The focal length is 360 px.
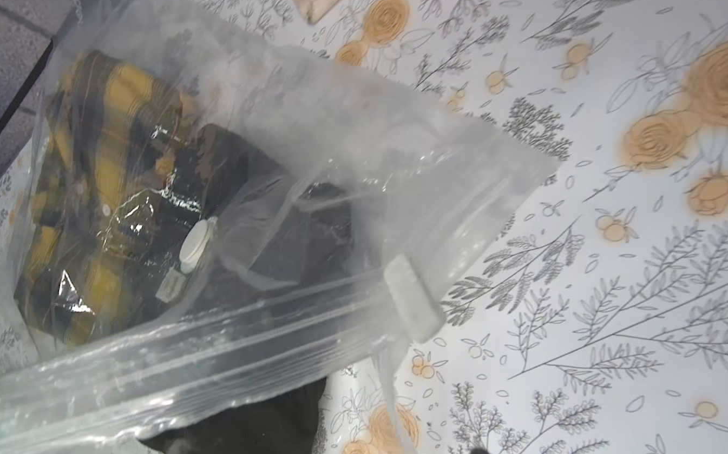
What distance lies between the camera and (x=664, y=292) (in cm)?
22.5

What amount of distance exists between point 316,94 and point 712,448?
34.2 centimetres

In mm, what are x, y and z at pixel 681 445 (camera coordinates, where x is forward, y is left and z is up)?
(211, -172, -113)

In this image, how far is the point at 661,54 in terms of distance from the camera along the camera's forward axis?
0.796 ft

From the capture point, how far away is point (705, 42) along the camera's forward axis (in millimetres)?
236

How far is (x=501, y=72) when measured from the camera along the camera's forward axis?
27.6cm

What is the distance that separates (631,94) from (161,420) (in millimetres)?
305

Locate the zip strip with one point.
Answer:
[248, 340]

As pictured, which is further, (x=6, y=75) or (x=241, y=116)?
(x=6, y=75)

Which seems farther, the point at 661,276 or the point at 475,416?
the point at 475,416

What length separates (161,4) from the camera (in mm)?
446

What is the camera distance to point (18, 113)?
1.831 ft

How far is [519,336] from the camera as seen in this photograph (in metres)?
0.248

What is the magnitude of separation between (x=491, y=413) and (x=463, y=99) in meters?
0.207

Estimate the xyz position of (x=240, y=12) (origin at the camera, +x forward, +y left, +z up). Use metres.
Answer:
(0.388, 0.131, 0.207)

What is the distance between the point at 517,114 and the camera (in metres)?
0.269

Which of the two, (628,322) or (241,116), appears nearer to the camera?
(628,322)

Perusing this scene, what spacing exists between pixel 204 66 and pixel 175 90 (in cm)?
6.6
